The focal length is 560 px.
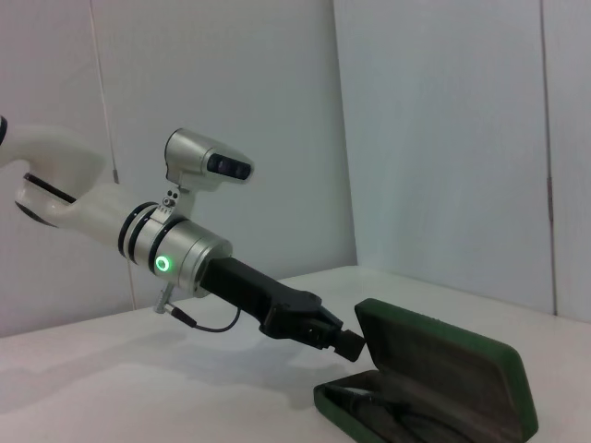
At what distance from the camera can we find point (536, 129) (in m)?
0.582

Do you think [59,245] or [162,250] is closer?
[162,250]

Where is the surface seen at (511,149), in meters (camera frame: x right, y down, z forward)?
(0.228, -0.080, 0.614)

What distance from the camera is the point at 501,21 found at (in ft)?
1.967

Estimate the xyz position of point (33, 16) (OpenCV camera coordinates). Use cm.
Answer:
(-34.2, -26.4, 72.0)

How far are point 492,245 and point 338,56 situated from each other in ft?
1.373

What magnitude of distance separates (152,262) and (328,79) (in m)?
0.583

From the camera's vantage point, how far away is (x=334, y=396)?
1.448 feet

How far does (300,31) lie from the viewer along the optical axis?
901 mm

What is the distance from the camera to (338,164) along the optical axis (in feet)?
3.164

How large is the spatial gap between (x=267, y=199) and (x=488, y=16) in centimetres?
43.8

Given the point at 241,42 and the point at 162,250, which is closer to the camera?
the point at 162,250

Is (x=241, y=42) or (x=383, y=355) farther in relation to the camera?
(x=241, y=42)

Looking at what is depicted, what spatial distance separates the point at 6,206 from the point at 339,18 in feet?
1.818

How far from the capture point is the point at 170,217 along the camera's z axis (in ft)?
1.516

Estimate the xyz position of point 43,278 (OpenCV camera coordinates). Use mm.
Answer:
(-343, 74, 752)

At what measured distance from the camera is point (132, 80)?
0.789 m

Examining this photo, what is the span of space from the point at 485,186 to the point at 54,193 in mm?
461

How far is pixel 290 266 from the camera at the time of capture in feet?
3.094

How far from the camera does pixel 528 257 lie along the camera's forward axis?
2.047 ft

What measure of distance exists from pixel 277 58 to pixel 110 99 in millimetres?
267
